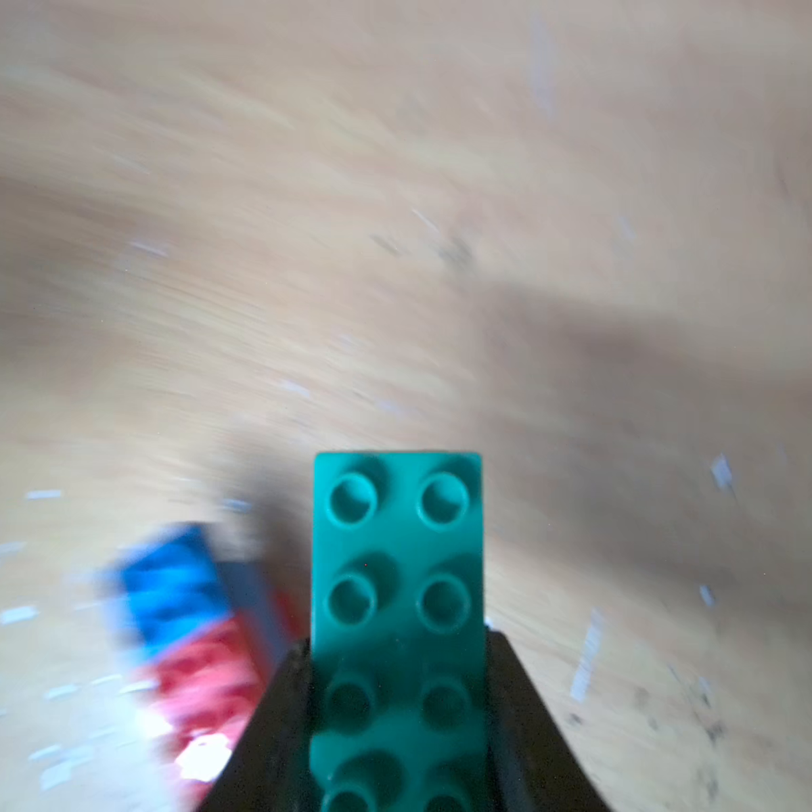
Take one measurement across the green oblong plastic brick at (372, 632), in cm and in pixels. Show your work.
Physical span ≈ 3.0 cm
Opposite edges: (311, 632), (484, 632)
Apparent span = 484 - 311 = 173 px
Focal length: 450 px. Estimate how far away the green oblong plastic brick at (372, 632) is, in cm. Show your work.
Distance = focal length · physical span / apparent span = 450 · 3.0 / 173 = 7.8 cm
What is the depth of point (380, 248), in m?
0.22
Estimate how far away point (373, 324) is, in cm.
21.4
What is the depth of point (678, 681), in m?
0.17
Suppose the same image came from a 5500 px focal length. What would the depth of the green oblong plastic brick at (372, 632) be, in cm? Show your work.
Distance = focal length · physical span / apparent span = 5500 · 3.0 / 173 = 95.4 cm
